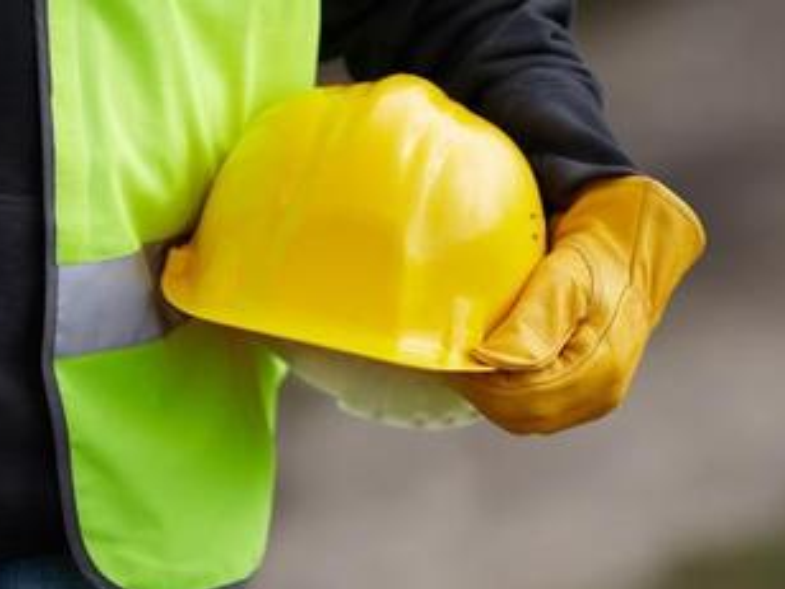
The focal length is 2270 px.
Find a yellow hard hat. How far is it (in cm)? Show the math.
Pixel: (368, 228)
Edges: (174, 248), (541, 207)
Size in the image = √((541 − 174)² + (248 − 207)²) = 369 px
True size ≈ 23.2 cm
Depth = focal length × true size ÷ size in the image = 2270 × 23.2 ÷ 369 = 142.7 cm
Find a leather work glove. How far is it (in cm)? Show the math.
Pixel: (587, 309)
Edges: (505, 427), (669, 189)
Size in the image = √((669 − 505)² + (427 − 189)²) = 289 px
True size ≈ 18.6 cm
Depth = focal length × true size ÷ size in the image = 2270 × 18.6 ÷ 289 = 146.1 cm
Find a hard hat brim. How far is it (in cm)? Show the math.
Pixel: (317, 332)
Edges: (164, 297), (495, 370)
Size in the image = √((495 − 164)² + (370 − 297)²) = 339 px
True size ≈ 21.1 cm
Depth = focal length × true size ÷ size in the image = 2270 × 21.1 ÷ 339 = 141.3 cm
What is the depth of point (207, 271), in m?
1.43
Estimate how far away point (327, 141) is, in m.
1.43
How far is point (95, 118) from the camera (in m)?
1.36
